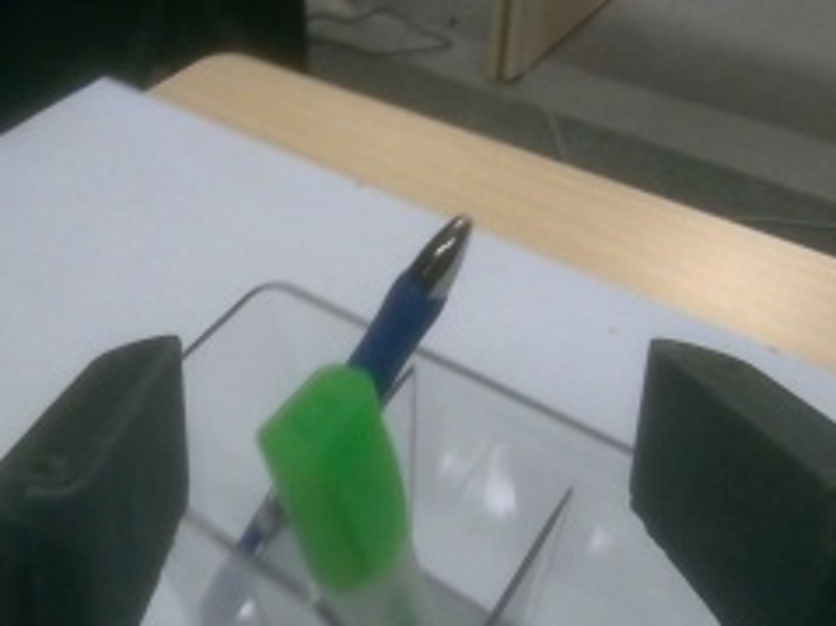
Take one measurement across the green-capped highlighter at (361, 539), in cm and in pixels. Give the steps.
Physical size ≈ 2.0 cm
Edge pixels: (306, 557), (406, 526)
Size in the image = sqrt((406 - 306)^2 + (557 - 526)^2) = 105 px
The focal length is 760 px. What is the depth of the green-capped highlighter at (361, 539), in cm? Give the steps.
Distance = focal length * physical size / size in the image = 760 * 2.0 / 105 = 14.5 cm
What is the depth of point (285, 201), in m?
0.379
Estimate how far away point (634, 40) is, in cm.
186.6
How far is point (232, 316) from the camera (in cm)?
18.1
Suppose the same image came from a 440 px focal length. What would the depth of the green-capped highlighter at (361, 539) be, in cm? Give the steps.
Distance = focal length * physical size / size in the image = 440 * 2.0 / 105 = 8.4 cm
